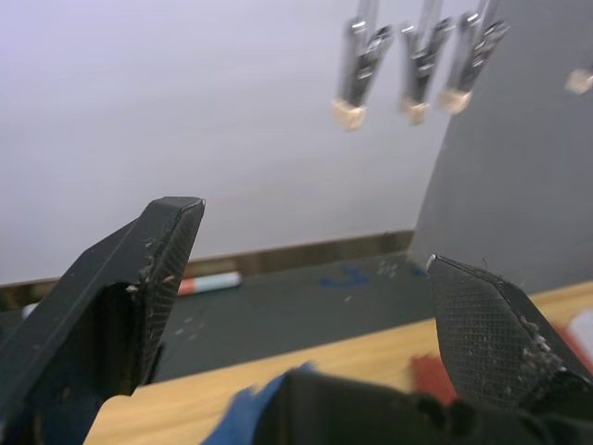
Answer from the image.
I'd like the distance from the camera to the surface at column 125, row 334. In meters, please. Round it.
0.06 m.
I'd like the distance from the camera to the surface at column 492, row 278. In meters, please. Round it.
0.08 m.
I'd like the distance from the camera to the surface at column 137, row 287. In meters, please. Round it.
0.06 m.
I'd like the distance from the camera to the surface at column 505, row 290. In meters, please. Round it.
0.08 m.
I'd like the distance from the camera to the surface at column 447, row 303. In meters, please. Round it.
0.09 m.
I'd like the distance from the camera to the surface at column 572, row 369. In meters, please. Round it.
0.06 m.
